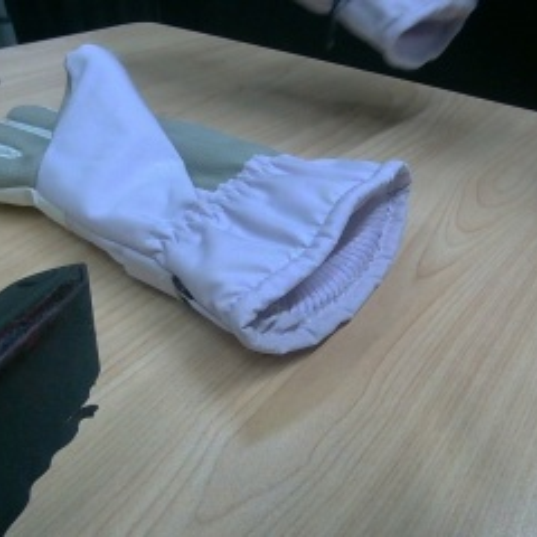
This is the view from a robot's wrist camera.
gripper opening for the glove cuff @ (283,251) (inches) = 2.8
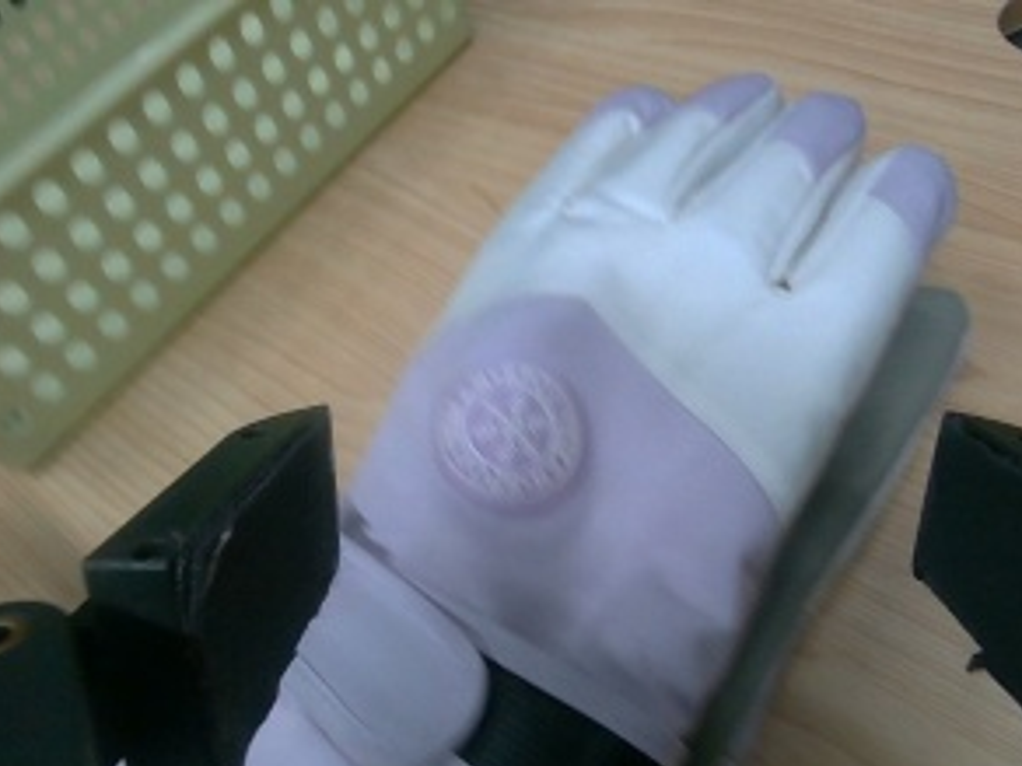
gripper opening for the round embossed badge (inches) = 1.1
